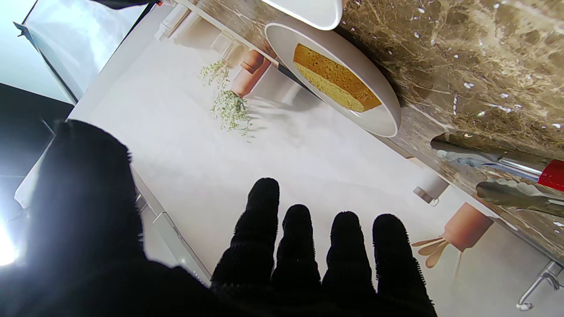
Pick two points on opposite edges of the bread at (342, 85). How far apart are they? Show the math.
Actual size ≈ 15.5 cm
Edge pixels: (294, 51), (373, 107)
Size in pixels = √((373 − 294)² + (107 − 51)²) = 97 px
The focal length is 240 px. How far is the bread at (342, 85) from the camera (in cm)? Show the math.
Depth = focal length × actual size / size in pixels = 240 × 15.5 / 97 = 38.4 cm
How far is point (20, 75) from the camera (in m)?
2.28
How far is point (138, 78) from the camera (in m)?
1.00
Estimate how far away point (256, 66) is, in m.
0.83
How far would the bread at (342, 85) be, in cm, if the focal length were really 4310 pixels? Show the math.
Depth = focal length × actual size / size in pixels = 4310 × 15.5 / 97 = 688.7 cm
